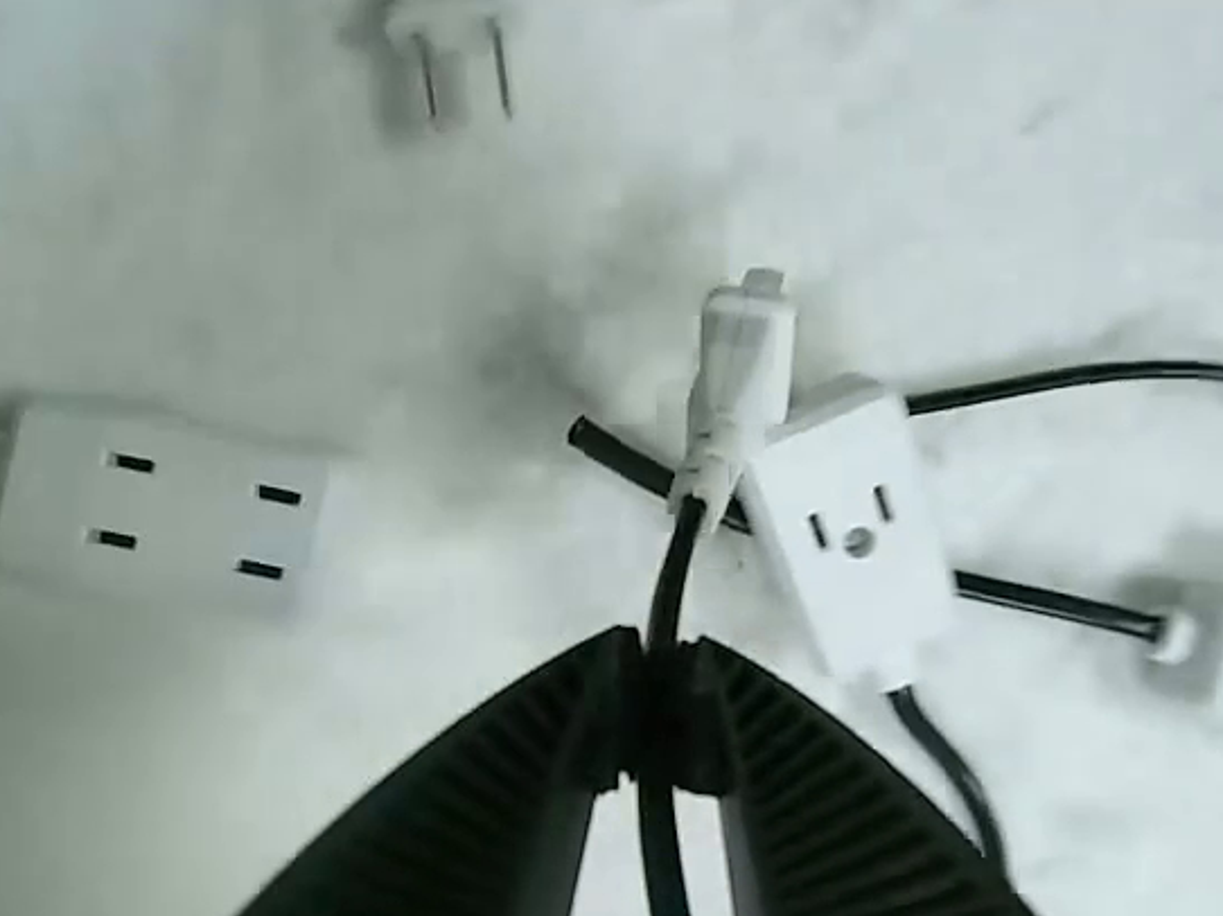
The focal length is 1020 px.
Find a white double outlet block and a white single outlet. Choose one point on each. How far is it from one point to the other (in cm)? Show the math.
White double outlet block: at (163, 506), depth: about 16.6 cm
White single outlet: at (856, 531), depth: about 18.3 cm
Offset in the image plane: about 11.5 cm
Depth offset = 18.3 - 16.6 = 1.7 cm
Straight-line distance = sqrt(offset in the image plane^2 + depth offset^2) = sqrt(11.5^2 + 1.7^2) = 11.6 cm
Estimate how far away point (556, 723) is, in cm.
11.3
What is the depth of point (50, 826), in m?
0.173
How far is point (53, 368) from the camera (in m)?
0.171
